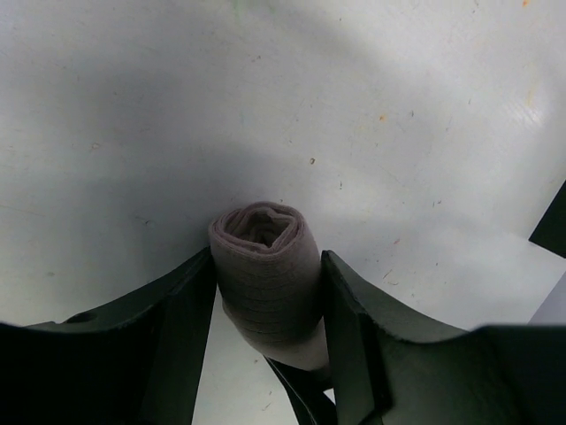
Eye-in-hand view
the tight cylinder seen at (264, 274) major axis length = 7 cm
the tight cylinder seen at (264, 274)_width = 4 cm
